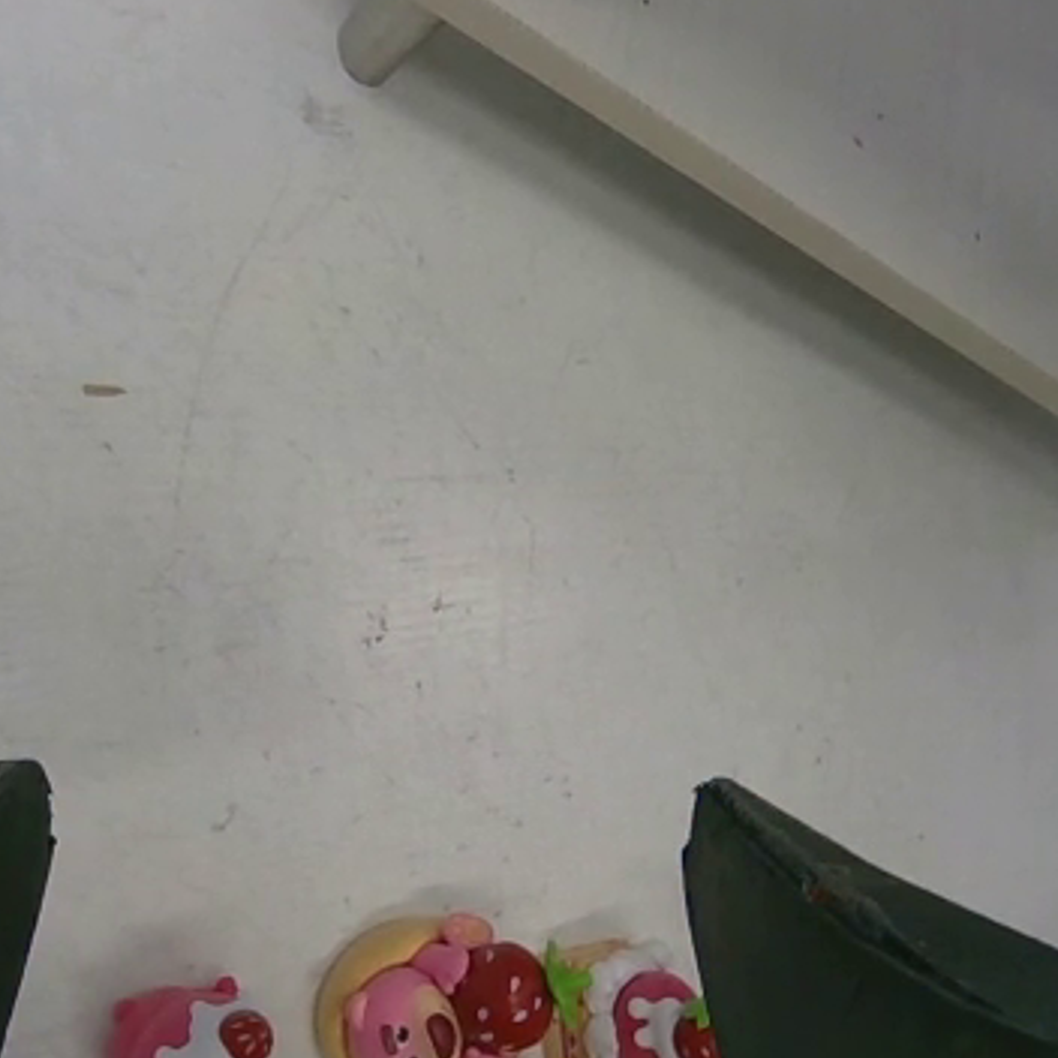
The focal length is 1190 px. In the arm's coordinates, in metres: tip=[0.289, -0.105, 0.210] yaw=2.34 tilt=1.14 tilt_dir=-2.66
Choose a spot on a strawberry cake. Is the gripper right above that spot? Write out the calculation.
Strawberry cake: at (650, 1017)
Where the gripper would land: (5, 833)
Gap right in the image ≈ 0.190 m
Gap up in the image ≈ -0.053 m
Image right, in the arm's axes = (cos(yaw), sin(yaw)) = (cos(2.34), sin(2.34)) = (-0.696, 0.718)
Image up, in the arm's axes = (-sin(yaw), cos(yaw)) = (-0.718, -0.696)
Move = gap right · image right + gap up · image up = 0.190 · (-0.696, 0.718) + (-0.053) · (-0.718, -0.696) = (-0.094, 0.173) m
Target = tip + move = (0.289, -0.105) + (-0.094, 0.173) = (0.195, 0.068) m
Length of the move = √((-0.094)² + 0.173²) = 0.197 m
Lined up (within 0.02 m)? 0.197 ≥ 0.02, so no
